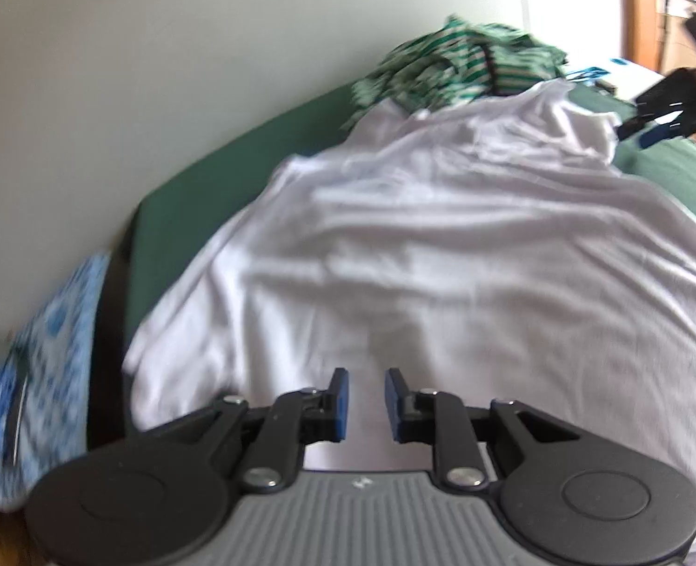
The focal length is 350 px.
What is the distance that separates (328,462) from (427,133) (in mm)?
358

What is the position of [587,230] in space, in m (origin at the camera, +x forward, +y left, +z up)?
(0.243, -0.207, 0.047)

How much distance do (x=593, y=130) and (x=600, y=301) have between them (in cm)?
25.7

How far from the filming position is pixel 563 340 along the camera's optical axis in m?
0.201

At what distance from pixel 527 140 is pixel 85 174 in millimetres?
757

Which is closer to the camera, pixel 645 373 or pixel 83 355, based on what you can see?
pixel 645 373

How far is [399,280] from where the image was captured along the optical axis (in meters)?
0.263

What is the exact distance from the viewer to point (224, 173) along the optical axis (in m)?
0.529

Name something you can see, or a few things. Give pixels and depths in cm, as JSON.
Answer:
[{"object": "green-covered table", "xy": [177, 223], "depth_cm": 47.6}, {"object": "white T-shirt", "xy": [448, 270], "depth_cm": 26.0}]

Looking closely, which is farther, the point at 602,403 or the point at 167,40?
the point at 167,40

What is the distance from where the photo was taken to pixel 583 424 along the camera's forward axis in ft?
0.531

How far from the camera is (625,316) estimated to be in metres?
0.192

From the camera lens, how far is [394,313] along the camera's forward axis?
0.246 m

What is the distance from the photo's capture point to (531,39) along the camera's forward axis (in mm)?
400

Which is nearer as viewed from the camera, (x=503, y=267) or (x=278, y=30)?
(x=503, y=267)

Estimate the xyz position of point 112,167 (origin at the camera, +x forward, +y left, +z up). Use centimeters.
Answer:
(53.7, 46.8, 23.1)

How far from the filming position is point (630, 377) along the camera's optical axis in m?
0.166
